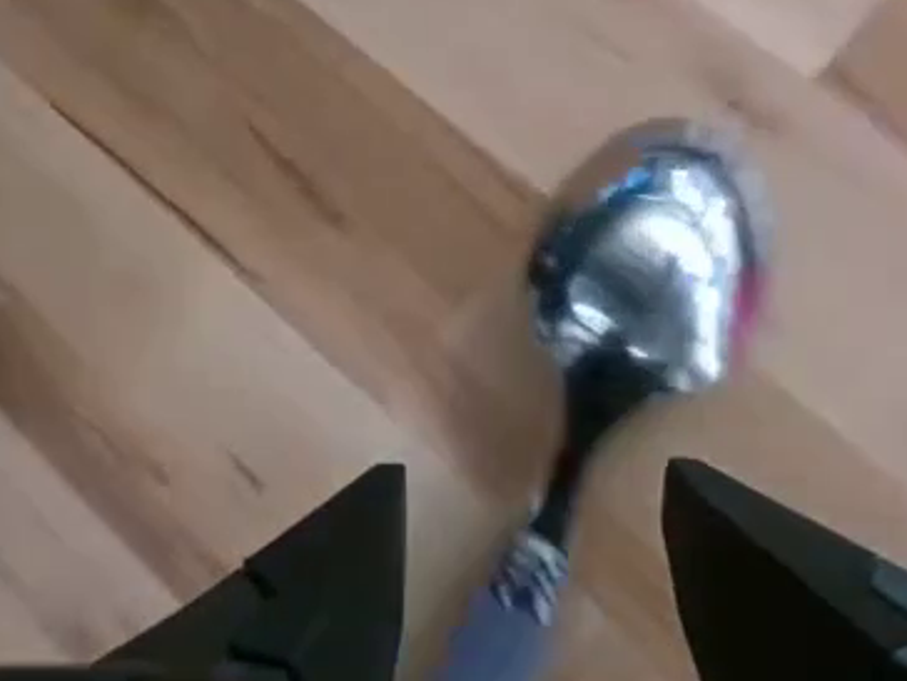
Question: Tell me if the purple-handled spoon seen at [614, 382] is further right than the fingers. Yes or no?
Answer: Yes.

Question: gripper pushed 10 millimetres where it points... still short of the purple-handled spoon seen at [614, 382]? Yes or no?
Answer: Yes.

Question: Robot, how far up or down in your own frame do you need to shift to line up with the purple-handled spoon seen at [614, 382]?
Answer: That's 8 millimetres up, gripper frame.

